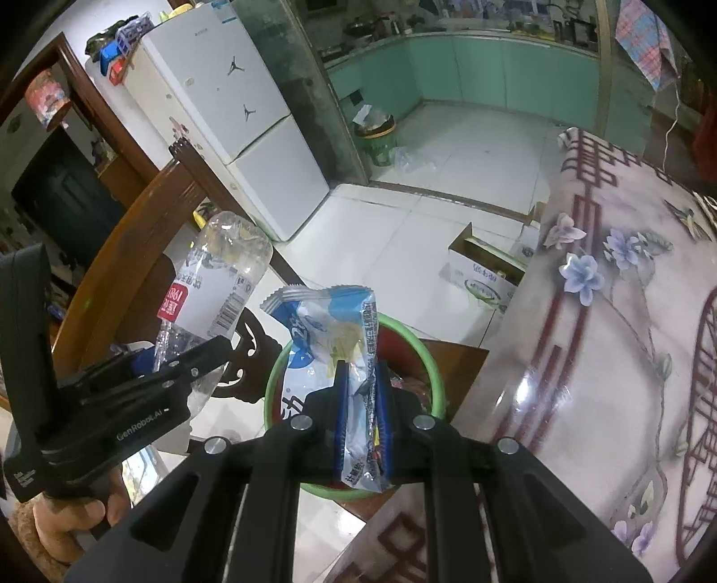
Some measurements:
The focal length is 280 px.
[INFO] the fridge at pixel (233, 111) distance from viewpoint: 0.95 meters
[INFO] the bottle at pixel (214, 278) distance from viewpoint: 0.15 meters
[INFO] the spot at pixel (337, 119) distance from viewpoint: 1.29 meters
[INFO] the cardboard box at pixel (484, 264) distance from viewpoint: 0.91 meters
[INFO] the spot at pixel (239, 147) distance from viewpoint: 1.07 meters
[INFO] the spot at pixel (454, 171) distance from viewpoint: 1.46 meters
